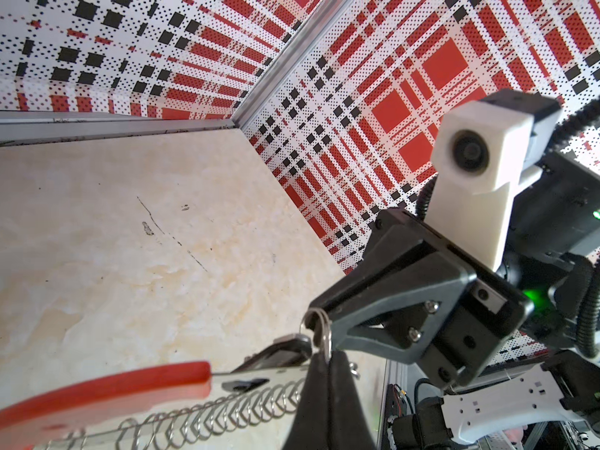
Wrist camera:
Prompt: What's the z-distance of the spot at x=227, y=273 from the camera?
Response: 17.8 inches

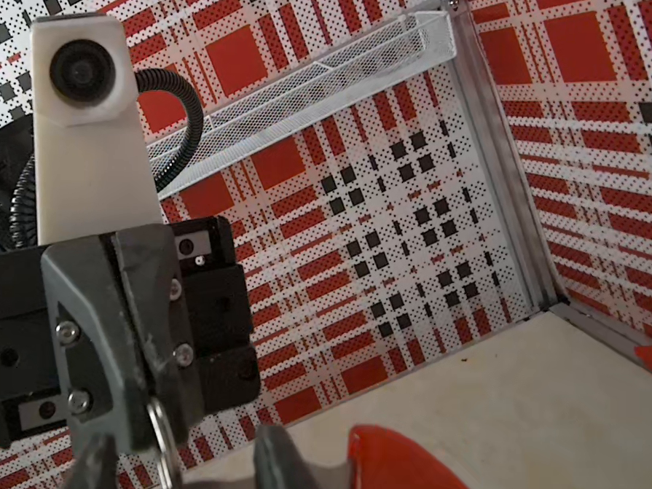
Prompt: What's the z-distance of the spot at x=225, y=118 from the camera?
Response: 26.0 inches

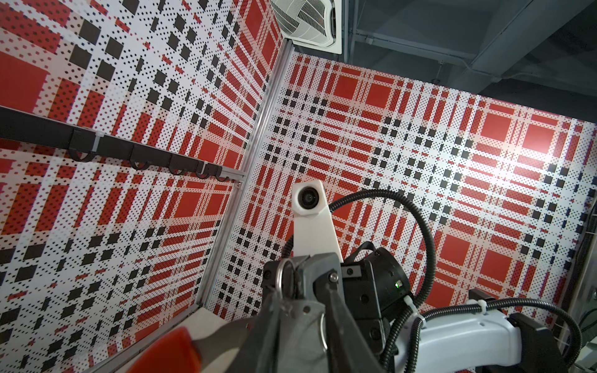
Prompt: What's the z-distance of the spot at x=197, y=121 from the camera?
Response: 20.0 inches

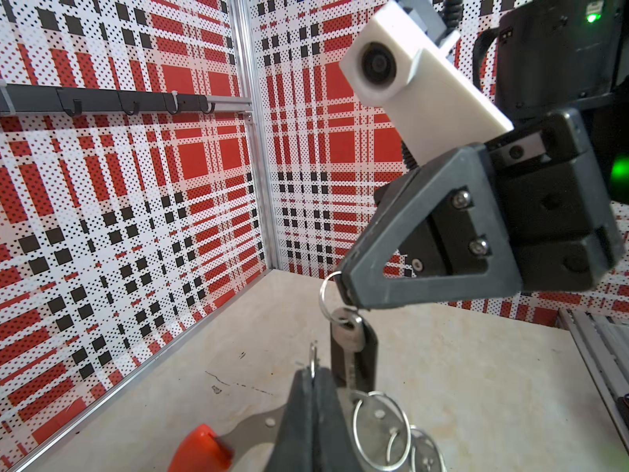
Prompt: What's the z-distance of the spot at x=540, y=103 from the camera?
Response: 6.2 inches

